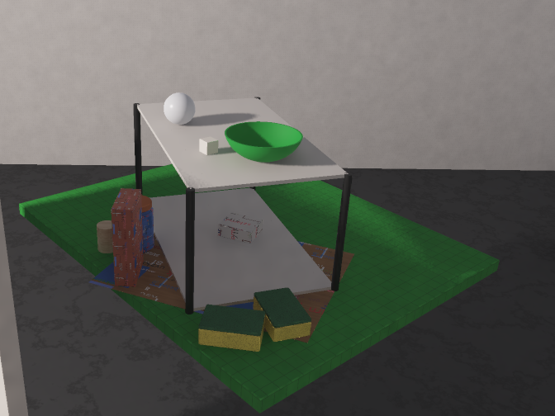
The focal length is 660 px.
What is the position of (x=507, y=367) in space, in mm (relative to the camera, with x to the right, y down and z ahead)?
(867, 603, 2525)

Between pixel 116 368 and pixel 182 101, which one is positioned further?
pixel 116 368

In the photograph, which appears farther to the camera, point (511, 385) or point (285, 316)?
point (511, 385)

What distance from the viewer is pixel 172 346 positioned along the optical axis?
249.6 centimetres

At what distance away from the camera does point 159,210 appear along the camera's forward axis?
1.558 metres

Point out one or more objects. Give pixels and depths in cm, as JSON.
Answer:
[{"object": "cube", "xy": [208, 145], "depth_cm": 123.7}, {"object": "box", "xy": [127, 237], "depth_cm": 122.1}, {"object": "bowl", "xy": [263, 138], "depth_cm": 130.2}, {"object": "sponge", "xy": [282, 314], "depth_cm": 115.7}]

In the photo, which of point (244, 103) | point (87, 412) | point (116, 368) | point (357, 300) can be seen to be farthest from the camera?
point (116, 368)

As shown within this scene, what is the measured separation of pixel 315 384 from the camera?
236.1 cm

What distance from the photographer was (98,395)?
2.226 metres

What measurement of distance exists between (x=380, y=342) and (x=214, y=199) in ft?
4.101

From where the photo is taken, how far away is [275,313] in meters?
1.160

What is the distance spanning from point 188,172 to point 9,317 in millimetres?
566

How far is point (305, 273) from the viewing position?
1344 millimetres

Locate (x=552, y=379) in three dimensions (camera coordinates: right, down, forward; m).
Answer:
(1.018, 0.634, 2.483)

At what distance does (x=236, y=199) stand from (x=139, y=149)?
26.9cm

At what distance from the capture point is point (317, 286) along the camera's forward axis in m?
1.302

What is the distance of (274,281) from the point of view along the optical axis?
4.299 feet

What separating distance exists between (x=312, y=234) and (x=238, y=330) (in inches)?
18.14
